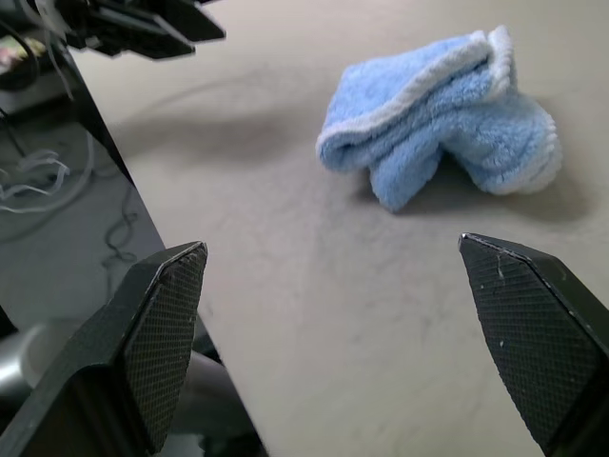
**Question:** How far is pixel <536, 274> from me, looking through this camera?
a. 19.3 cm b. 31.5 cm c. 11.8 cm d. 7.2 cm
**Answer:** d

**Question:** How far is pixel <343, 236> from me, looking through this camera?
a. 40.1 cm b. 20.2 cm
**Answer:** b

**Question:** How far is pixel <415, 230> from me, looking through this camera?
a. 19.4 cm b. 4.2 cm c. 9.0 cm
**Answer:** a

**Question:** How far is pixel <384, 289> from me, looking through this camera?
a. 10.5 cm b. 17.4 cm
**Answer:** b

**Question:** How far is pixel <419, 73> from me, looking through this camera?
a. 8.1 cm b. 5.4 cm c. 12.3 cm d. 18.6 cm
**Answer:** d

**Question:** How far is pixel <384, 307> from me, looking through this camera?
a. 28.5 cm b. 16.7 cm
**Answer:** b

